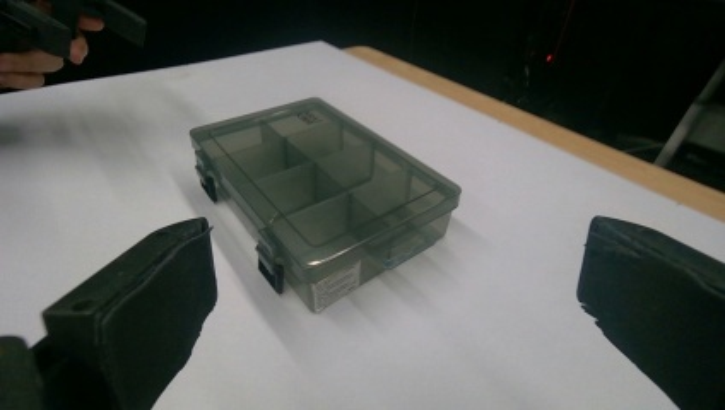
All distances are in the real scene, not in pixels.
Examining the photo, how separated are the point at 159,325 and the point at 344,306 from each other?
0.187m

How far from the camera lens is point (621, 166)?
0.430m

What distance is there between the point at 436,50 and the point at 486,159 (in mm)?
1317

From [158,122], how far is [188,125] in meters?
0.036

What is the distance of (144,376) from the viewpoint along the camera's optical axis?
6.3 cm

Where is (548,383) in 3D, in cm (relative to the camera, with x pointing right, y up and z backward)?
(10.6, -10.2, -21.0)

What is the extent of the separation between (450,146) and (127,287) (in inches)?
15.34

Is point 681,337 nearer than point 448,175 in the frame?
Yes

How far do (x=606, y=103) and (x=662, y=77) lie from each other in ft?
0.671

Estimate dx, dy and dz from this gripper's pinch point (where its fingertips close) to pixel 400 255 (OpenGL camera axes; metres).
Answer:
(0.019, -0.030, -0.153)

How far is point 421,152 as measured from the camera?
15.75 inches

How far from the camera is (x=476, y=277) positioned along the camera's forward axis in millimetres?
271

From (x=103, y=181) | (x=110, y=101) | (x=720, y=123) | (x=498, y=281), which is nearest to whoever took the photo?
(x=498, y=281)

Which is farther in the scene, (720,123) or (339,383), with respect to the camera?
(720,123)

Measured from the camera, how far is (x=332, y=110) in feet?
1.207

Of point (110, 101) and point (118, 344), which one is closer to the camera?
point (118, 344)

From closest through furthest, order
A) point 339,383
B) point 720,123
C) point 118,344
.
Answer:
point 118,344
point 339,383
point 720,123

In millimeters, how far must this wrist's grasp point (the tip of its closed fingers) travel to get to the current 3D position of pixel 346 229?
127

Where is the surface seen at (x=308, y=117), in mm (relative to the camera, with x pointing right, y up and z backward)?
(-51, 85, -358)

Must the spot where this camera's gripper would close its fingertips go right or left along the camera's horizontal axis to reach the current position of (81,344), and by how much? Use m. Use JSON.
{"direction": "left", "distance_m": 0.050}

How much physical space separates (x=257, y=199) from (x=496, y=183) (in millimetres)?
231

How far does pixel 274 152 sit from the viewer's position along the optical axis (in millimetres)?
329

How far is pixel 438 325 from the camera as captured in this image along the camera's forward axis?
23.9 centimetres

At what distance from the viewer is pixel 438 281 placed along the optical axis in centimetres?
26.8

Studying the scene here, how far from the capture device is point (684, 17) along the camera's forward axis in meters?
1.313

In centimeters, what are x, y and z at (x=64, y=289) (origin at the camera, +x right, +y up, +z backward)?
(-19.7, -5.6, -24.4)

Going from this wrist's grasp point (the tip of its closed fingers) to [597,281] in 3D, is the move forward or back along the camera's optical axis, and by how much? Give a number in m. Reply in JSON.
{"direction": "back", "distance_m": 0.030}
